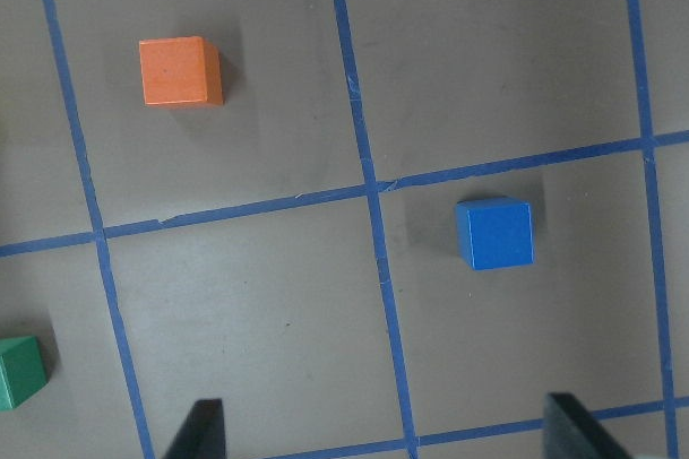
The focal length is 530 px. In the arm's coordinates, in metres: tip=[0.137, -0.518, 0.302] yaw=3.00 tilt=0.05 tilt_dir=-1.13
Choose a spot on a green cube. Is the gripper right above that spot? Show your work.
Green cube: pixel (11, 373)
Going straight down, the gripper lands at: (366, 259)
Gap right in the image ≈ -0.302 m
Gap up in the image ≈ -0.086 m
Image right, in the arm's axes = (cos(yaw), sin(yaw)) = (cos(3.00), sin(3.00)) = (-0.990, 0.141)
Image up, in the arm's axes = (-sin(yaw), cos(yaw)) = (-0.141, -0.990)
Move = gap right * image right + gap up * image up = -0.302 * (-0.990, 0.141) + (-0.086) * (-0.141, -0.990) = (0.311, 0.043) m
Target = tip + move = (0.137, -0.518) + (0.311, 0.043) = (0.448, -0.475) m
Distance to move = sqrt(0.311^2 + 0.043^2) = 0.314 m
Lined up (within 0.02 m)? 0.314 >= 0.02, so no
